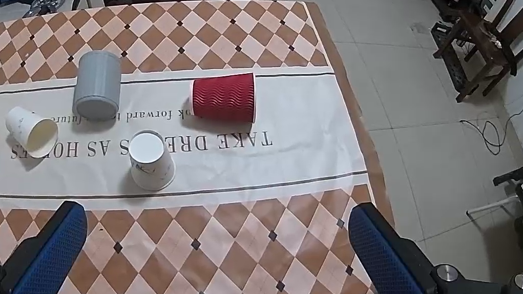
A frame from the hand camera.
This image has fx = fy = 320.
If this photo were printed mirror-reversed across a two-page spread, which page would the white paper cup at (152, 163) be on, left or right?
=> right
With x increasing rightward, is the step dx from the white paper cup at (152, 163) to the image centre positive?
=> yes
